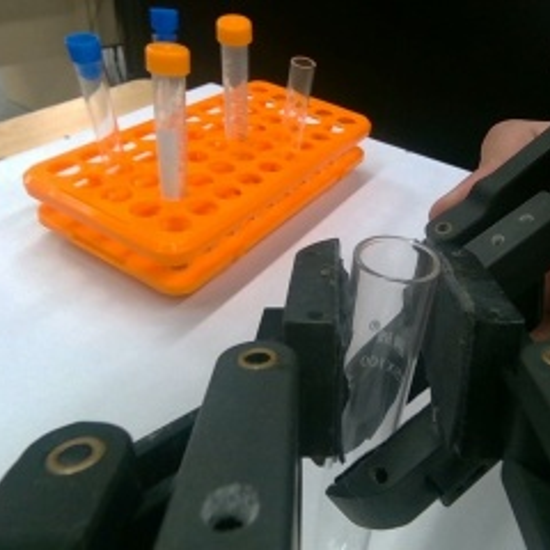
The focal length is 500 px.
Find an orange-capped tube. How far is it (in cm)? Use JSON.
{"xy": [166, 56], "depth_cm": 24.3}
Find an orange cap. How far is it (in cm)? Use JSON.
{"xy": [234, 26], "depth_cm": 30.0}
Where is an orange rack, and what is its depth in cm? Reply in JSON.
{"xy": [170, 241], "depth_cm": 26.0}
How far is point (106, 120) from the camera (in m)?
0.29
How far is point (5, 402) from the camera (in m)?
0.23
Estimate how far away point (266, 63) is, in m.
1.26
